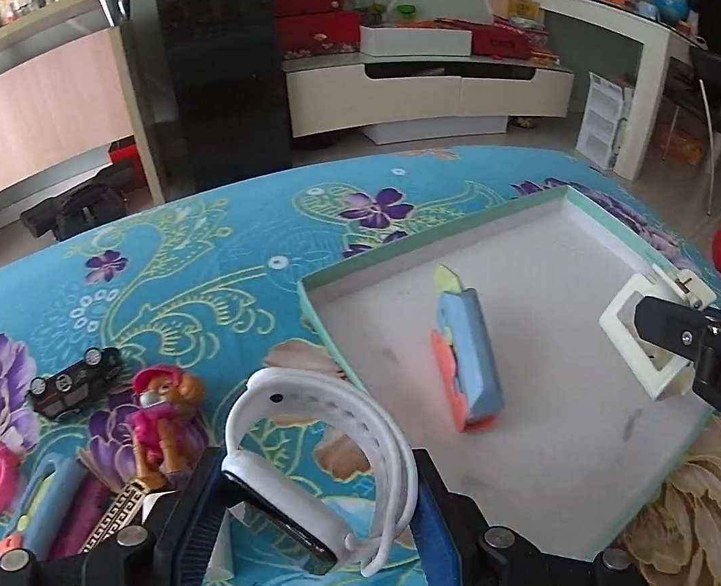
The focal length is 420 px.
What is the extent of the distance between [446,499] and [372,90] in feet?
4.573

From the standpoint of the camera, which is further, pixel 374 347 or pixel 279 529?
pixel 374 347

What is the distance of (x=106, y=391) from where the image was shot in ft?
0.767

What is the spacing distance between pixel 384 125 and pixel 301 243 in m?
1.268

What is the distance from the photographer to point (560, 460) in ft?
0.664

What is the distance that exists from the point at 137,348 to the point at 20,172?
132.6 centimetres

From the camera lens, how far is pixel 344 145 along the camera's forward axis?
1487 mm

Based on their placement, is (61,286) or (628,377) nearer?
(628,377)

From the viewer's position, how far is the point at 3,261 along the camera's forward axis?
40.91 inches

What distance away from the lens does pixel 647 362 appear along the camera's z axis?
14.9 centimetres

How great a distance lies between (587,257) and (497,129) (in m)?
1.533

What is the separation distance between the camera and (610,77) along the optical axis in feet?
4.545

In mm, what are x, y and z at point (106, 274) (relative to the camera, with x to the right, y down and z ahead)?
(-216, -22, 308)

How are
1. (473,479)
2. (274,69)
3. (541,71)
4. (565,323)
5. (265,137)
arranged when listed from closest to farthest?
(473,479), (565,323), (274,69), (265,137), (541,71)

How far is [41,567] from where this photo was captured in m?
0.051

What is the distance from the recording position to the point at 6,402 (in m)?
0.217

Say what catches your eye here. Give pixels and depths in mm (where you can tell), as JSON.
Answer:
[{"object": "white smart band", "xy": [324, 466]}, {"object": "clip", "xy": [620, 330], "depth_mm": 160}, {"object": "shallow white tray", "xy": [540, 453], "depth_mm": 206}, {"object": "black toy car", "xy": [75, 386], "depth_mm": 207}, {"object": "blue toy knife", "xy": [48, 507], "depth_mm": 152}]

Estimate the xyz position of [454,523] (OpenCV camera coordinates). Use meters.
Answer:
(0.022, 0.050, 0.080)
